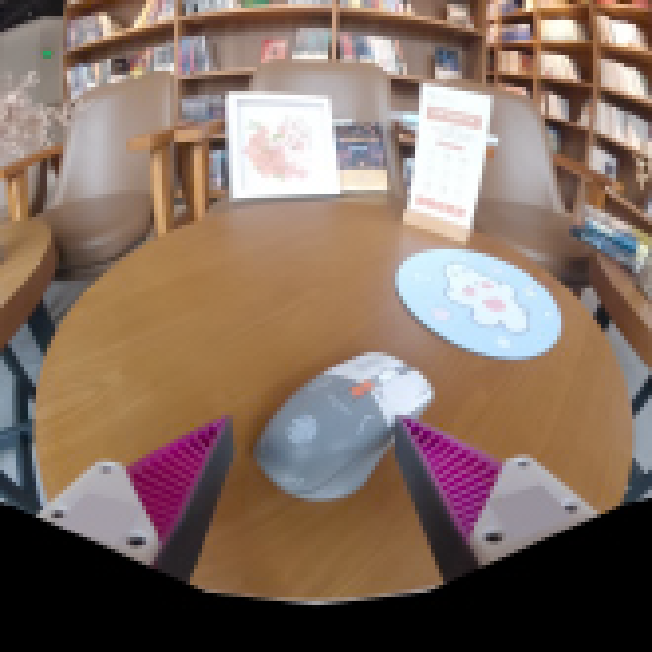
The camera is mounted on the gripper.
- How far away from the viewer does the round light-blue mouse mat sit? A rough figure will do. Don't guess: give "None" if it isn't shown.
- 14 inches
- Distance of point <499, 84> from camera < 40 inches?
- no
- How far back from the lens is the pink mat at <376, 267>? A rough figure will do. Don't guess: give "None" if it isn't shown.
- None
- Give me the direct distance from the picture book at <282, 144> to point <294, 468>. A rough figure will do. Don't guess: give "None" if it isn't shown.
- 33 inches
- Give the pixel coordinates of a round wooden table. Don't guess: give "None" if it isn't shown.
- <171, 326>
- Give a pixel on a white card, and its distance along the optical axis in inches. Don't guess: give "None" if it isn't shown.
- <452, 160>, 16 inches
